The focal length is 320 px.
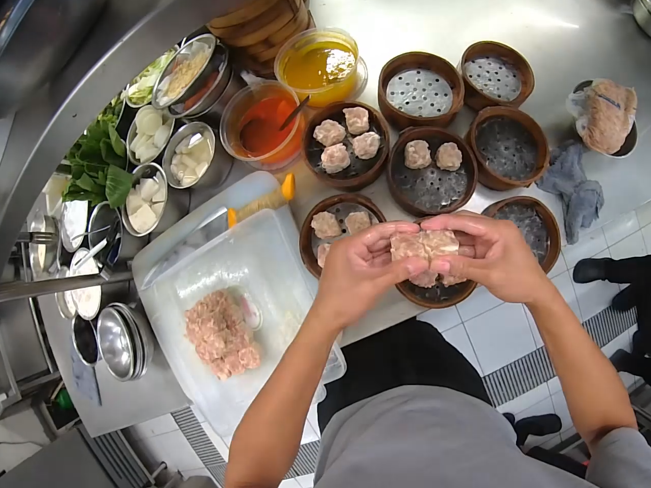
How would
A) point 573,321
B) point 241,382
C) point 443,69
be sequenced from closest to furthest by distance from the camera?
point 573,321 → point 443,69 → point 241,382

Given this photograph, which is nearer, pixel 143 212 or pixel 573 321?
pixel 573 321

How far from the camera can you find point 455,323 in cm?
125.8

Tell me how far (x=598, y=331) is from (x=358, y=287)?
158.4cm

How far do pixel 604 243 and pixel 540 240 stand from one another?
1.199 metres

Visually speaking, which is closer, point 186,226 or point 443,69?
point 443,69

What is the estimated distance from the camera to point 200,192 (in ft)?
1.997

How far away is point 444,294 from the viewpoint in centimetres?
47.4

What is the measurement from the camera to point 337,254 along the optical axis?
0.329 meters

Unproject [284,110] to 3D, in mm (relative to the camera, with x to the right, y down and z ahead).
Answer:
(-84, -243, 537)

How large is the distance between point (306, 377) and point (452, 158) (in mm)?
373

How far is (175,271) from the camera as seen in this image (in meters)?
0.570

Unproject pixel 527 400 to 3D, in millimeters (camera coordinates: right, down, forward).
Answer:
(951, 761, 1153)

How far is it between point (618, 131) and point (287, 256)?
0.641m

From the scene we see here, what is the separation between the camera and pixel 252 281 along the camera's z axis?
54.5 centimetres

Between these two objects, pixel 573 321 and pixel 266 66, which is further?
pixel 266 66

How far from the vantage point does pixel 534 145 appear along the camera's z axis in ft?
1.490

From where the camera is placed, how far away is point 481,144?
47.0cm

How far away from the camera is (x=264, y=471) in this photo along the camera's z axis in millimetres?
292

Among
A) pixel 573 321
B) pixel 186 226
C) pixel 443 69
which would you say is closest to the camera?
pixel 573 321

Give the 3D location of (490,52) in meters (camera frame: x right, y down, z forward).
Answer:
(0.285, -0.383, 0.462)

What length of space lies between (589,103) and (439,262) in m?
0.448

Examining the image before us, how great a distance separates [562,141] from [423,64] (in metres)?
0.330
